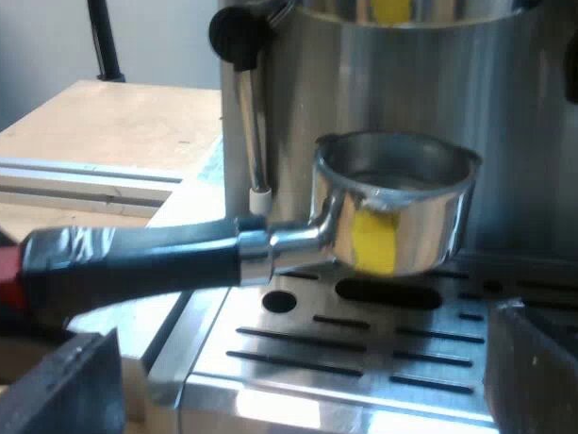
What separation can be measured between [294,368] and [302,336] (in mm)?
20

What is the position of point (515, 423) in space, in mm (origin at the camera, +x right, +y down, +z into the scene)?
(37, 34, 95)

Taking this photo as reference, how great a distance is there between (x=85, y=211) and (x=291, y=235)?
335 millimetres

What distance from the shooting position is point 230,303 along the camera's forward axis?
0.307 m

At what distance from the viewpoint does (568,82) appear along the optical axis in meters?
0.216

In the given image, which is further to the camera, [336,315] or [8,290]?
[336,315]

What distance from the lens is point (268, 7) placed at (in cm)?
28.9

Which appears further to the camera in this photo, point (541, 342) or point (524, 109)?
point (524, 109)

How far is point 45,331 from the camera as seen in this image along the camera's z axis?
0.638 ft

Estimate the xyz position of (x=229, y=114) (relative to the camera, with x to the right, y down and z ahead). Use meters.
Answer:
(-0.033, -0.057, 0.325)

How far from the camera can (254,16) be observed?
0.939 feet

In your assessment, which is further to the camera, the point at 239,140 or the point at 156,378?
the point at 239,140

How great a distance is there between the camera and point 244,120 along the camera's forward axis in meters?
0.313

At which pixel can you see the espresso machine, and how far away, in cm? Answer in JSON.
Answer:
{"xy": [382, 76], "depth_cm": 29.4}

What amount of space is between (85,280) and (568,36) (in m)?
0.233

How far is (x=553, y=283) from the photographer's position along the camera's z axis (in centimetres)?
31.1

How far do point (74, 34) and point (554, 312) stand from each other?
127.4cm

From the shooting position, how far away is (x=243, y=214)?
357 millimetres
